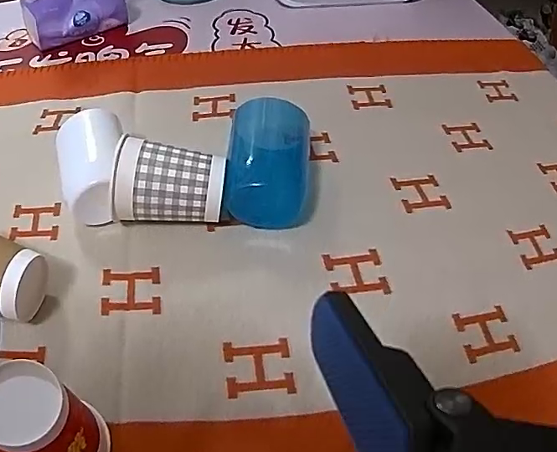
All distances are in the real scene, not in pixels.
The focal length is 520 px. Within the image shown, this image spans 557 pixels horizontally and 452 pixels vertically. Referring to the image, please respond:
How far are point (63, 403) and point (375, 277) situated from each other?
0.812 feet

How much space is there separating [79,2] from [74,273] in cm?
41.8

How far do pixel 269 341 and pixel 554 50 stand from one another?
227.8 centimetres

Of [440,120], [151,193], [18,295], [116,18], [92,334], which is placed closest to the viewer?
[18,295]

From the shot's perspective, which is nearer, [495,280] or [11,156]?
[495,280]

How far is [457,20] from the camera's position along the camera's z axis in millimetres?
697

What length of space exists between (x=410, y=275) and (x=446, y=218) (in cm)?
7.6

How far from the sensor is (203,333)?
1.171 feet

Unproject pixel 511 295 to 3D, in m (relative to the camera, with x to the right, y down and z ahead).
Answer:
(0.192, 0.060, 0.386)

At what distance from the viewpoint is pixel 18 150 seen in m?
0.473

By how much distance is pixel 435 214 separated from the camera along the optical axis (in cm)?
44.2

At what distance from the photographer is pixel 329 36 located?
2.112 feet

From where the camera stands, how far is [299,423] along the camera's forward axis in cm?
31.7

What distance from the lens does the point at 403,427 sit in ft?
0.291

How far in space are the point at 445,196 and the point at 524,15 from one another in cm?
252.1

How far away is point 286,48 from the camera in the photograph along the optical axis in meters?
0.618

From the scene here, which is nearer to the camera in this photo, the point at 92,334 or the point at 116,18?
the point at 92,334

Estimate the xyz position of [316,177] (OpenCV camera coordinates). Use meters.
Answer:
(0.035, -0.044, 0.467)

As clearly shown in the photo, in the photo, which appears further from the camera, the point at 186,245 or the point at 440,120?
the point at 440,120

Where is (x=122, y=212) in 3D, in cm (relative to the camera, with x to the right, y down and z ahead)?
(-12.1, -1.0, 38.6)

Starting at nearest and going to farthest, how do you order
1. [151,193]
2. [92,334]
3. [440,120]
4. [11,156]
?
[92,334]
[151,193]
[11,156]
[440,120]

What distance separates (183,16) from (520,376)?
2.017 feet

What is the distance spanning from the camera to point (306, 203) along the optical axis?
1.457ft
